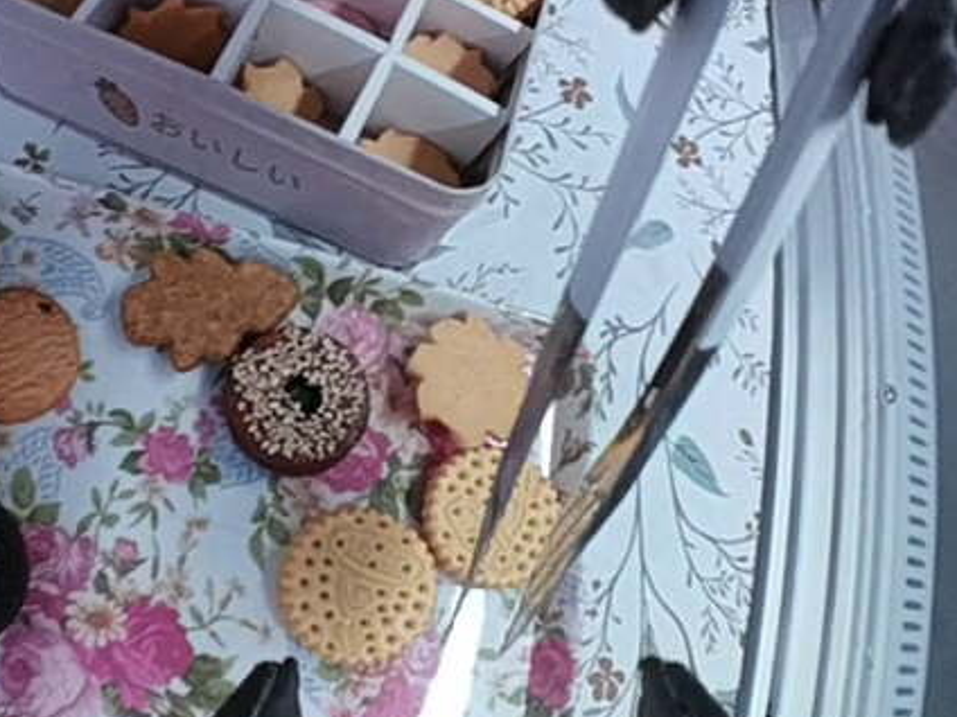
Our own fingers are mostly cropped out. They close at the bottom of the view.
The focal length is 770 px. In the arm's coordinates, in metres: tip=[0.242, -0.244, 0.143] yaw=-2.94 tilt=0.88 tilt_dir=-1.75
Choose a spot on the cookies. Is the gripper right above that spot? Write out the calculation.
Cookies: pixel (357, 585)
Going straight down, the gripper lands at: (289, 631)
Offset right in the image: about 0.020 m
Offset up in the image: about 0.014 m
Image right, in the arm's axes = (cos(yaw), sin(yaw)) = (cos(-2.94), sin(-2.94)) = (-0.980, -0.200)
Image up, in the arm's axes = (-sin(yaw), cos(yaw)) = (0.200, -0.980)
Move = offset right * image right + offset up * image up = 0.020 * (-0.980, -0.200) + 0.014 * (0.200, -0.980) = (-0.017, -0.018) m
Target = tip + move = (0.242, -0.244) + (-0.017, -0.018) = (0.225, -0.262) m
Length of the move = sqrt((-0.017)^2 + (-0.018)^2) = 0.025 m
Lined up (within 0.02 m)? 0.025 >= 0.02, so no
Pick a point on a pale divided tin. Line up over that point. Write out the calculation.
Pale divided tin: pixel (204, 149)
Going straight down, the gripper lands at: (289, 631)
Offset right in the image: about -0.039 m
Offset up in the image: about 0.144 m
Image right, in the arm's axes = (cos(yaw), sin(yaw)) = (cos(-2.94), sin(-2.94)) = (-0.980, -0.200)
Image up, in the arm's axes = (-sin(yaw), cos(yaw)) = (0.200, -0.980)
Move = offset right * image right + offset up * image up = -0.039 * (-0.980, -0.200) + 0.144 * (0.200, -0.980) = (0.067, -0.133) m
Target = tip + move = (0.242, -0.244) + (0.067, -0.133) = (0.309, -0.377) m
Length of the move = sqrt(0.067^2 + (-0.133)^2) = 0.149 m
Lined up before moving (within 0.02 m)? 0.149 >= 0.02, so no
